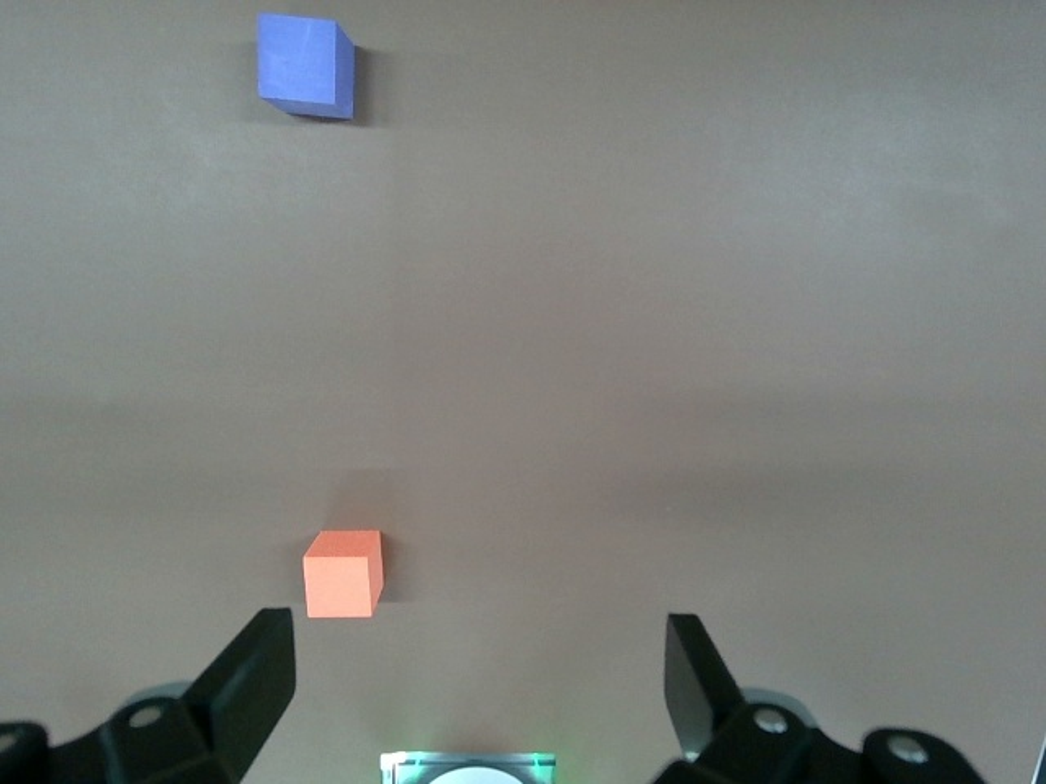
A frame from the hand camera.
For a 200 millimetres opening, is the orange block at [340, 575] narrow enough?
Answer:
Yes.
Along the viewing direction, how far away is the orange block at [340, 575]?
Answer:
About 587 millimetres.
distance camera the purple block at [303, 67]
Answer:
About 485 millimetres.
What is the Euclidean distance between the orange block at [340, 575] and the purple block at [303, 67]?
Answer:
About 434 millimetres.
